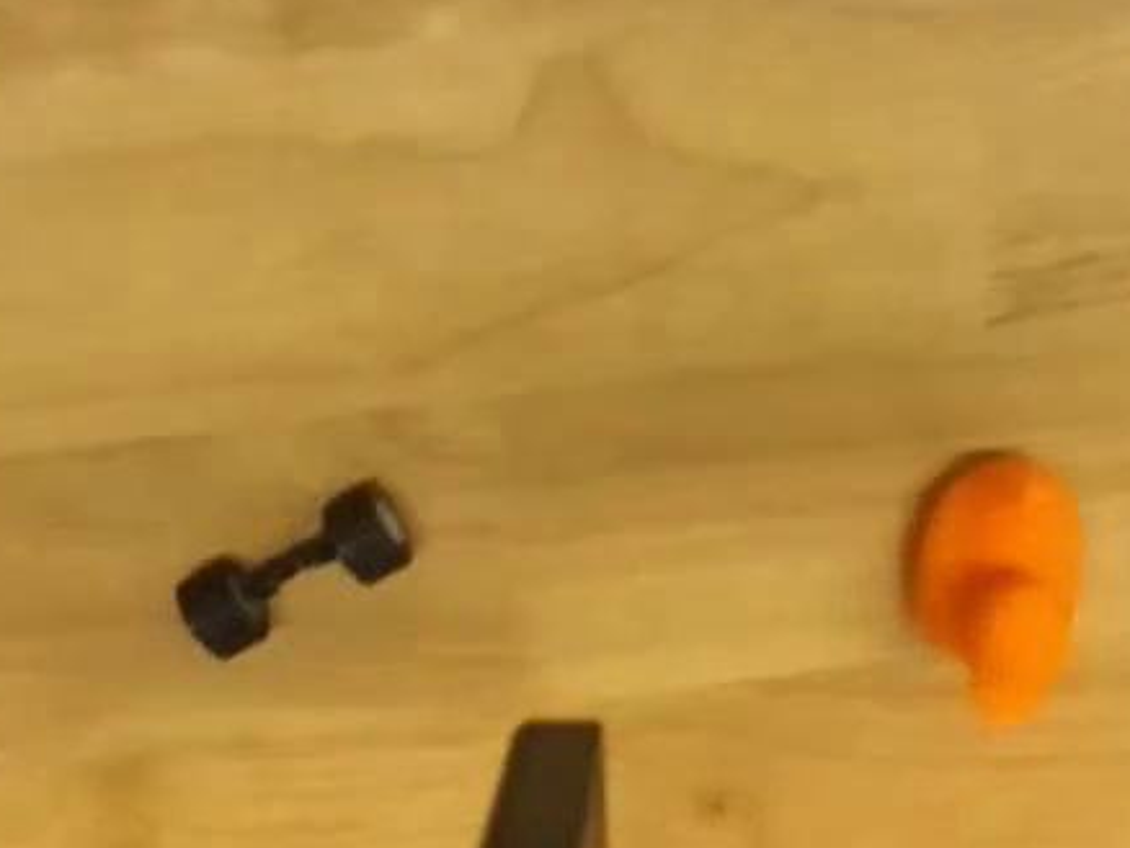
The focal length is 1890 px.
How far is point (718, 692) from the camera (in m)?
0.45
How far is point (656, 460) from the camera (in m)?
0.43
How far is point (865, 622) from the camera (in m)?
0.44
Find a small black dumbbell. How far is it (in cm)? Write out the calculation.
Position in the image: (297, 573)
Endpoints: (186, 626), (404, 513)
Span in the image = sqrt((404 - 186)^2 + (626 - 513)^2) = 246 px
True span: about 5.5 cm
Depth = focal length * true span / span in the image = 1890 * 5.5 / 246 = 42.3 cm
